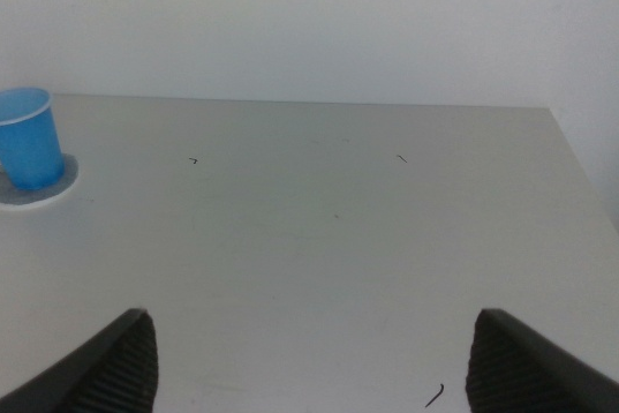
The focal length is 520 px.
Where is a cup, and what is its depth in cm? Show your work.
Position in the image: (9, 114)
Endpoints: (5, 91), (24, 189)
Size in the image = √((24 - 5)² + (189 - 91)²) = 100 px
True size ≈ 8.9 cm
Depth = focal length × true size / size in the image = 520 × 8.9 / 100 = 46.3 cm
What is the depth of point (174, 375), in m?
0.331
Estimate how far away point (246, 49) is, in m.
0.605
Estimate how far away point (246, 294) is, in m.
0.386
